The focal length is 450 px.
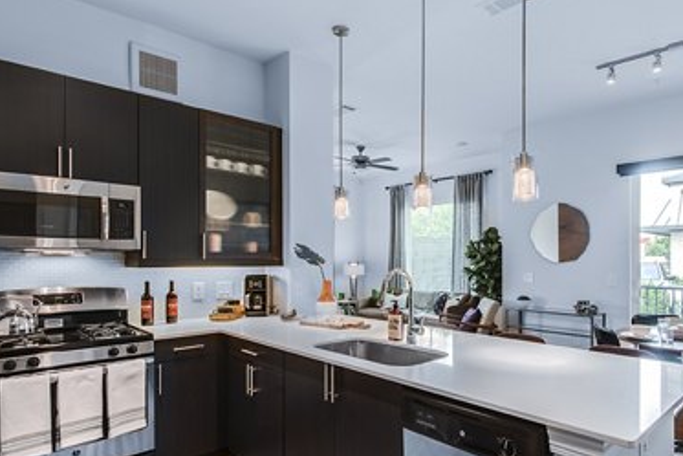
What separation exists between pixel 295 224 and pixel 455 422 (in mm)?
2446

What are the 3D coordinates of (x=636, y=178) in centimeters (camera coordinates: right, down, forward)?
(329, -55, 469)

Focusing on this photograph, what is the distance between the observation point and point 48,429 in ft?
7.86

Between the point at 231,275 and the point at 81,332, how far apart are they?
1.13 meters

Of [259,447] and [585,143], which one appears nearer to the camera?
[259,447]

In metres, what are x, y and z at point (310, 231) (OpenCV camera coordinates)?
(-0.23, 0.05, 3.80)

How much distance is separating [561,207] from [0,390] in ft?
17.6

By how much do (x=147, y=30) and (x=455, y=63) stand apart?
7.92ft

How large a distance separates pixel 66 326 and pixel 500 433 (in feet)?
9.17

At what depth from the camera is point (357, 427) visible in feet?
6.35

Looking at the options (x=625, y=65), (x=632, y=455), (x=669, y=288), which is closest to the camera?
(x=632, y=455)

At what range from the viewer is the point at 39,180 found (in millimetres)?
2808

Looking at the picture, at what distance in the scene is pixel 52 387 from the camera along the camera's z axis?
2.43m

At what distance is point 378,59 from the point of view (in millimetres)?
4008

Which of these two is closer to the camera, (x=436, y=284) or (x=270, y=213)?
(x=270, y=213)

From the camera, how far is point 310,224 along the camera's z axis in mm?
3805

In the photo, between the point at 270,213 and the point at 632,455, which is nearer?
the point at 632,455

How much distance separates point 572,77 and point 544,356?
322 cm

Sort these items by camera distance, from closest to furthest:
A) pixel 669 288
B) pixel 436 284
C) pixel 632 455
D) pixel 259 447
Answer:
pixel 632 455 → pixel 259 447 → pixel 669 288 → pixel 436 284

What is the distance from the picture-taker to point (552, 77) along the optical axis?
421 centimetres

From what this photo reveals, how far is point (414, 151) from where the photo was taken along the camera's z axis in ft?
23.4

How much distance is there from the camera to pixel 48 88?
2928 mm

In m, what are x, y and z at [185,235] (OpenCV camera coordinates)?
(-1.07, 0.07, 3.34)
